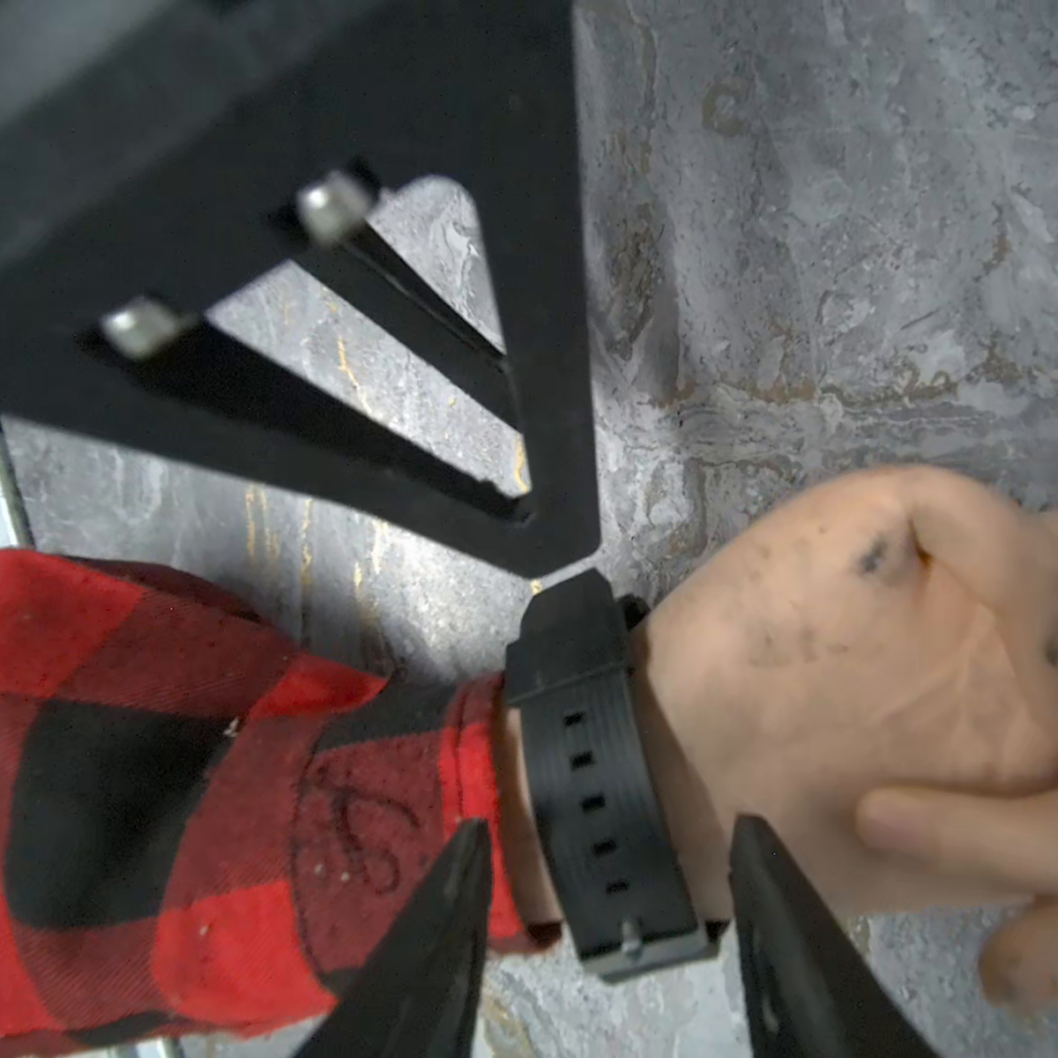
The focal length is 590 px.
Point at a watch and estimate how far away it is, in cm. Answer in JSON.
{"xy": [637, 931], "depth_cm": 11.3}
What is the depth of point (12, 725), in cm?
12.9
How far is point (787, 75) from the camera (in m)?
0.162
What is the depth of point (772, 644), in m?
0.117
